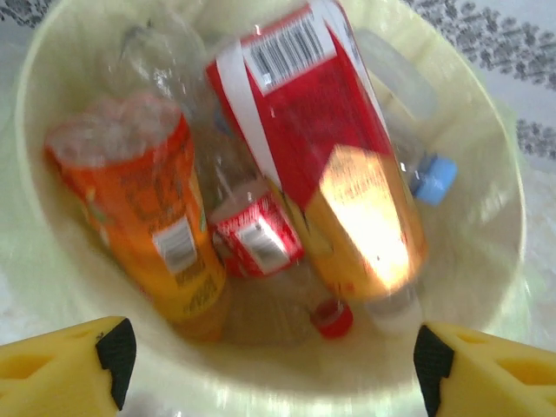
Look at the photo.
<question>What's the distance between point 421,228 and point 331,254? Report lengths in millimeters. Answer in JSON.</question>
<answer>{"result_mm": 52}</answer>
<question>What's the as-the-crow-flies distance from point 86,112 to point 29,336? Report lengths in millimeters. Answer in JSON.</question>
<answer>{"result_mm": 307}</answer>
<question>Length of the straight line joining point 211,380 and point 403,129? Report lengths in millimeters. Answer in JSON.</question>
<answer>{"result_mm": 251}</answer>
<question>Point 421,228 is how far from the camera? Report lengths in millimeters. Answer in JSON.</question>
<answer>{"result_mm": 179}</answer>
